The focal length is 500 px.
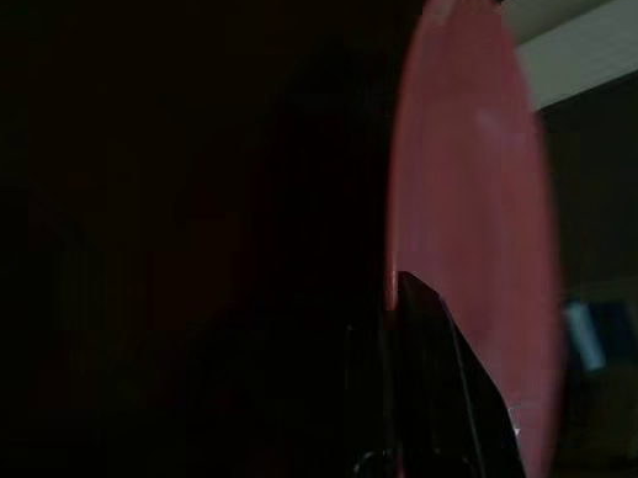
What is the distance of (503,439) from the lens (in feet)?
0.232

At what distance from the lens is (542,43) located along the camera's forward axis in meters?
0.925

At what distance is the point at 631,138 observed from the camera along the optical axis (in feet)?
2.982

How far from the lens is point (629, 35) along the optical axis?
85.3cm

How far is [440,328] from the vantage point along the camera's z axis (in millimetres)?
82

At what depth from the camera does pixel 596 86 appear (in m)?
0.908

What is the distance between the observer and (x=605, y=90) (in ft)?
2.961

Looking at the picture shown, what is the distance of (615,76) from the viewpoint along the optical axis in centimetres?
88.7

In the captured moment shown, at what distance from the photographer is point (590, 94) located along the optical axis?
91.9 centimetres

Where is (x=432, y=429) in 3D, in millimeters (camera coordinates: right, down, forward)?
(16, 26, 68)
